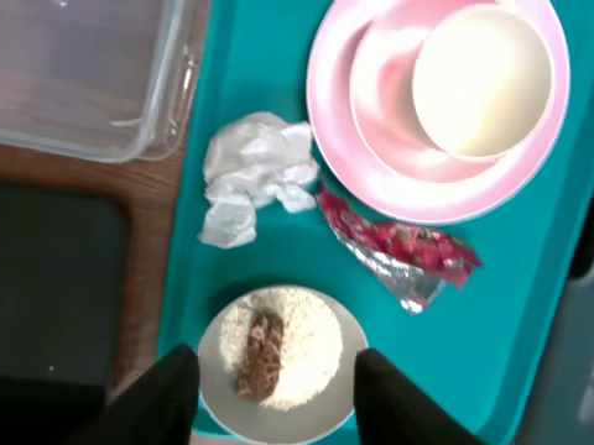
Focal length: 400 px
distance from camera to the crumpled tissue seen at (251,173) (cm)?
24.7 cm, roughly.
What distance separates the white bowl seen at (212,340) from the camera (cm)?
29.6 cm from the camera.
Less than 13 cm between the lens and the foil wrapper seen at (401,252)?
nope
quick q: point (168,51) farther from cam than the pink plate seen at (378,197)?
nope
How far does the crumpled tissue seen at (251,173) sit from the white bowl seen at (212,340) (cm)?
Straight line: 13.2 cm.
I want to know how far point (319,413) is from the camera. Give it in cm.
The depth is 30.1 cm.
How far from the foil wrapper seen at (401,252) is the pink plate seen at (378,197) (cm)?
Estimated: 4.2 cm.
